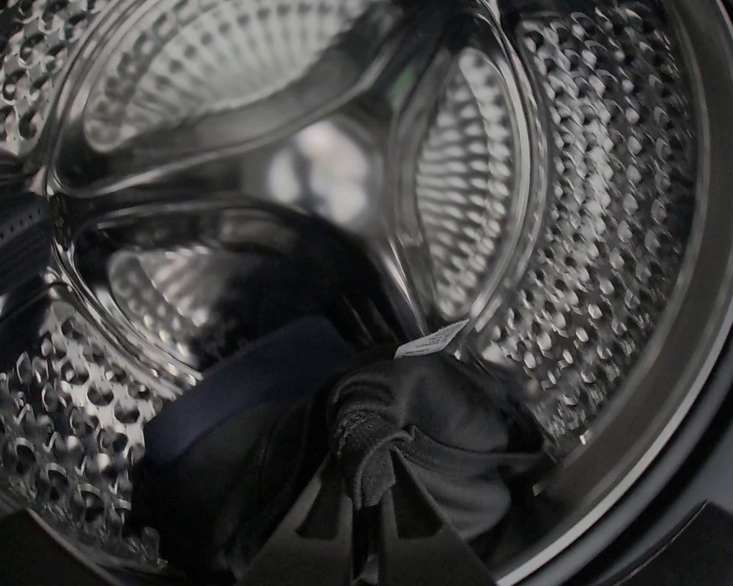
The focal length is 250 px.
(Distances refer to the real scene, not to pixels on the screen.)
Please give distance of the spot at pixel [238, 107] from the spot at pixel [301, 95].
4.5 centimeters
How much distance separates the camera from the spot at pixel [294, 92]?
14.4 centimeters
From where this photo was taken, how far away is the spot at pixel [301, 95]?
14.5 centimeters
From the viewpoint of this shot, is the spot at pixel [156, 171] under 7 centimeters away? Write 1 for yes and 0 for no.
0
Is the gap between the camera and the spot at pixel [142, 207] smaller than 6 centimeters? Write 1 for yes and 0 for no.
0
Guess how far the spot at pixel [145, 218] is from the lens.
15.3 centimeters
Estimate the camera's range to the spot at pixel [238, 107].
13.9 centimeters
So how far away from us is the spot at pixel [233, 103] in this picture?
13.8 centimeters
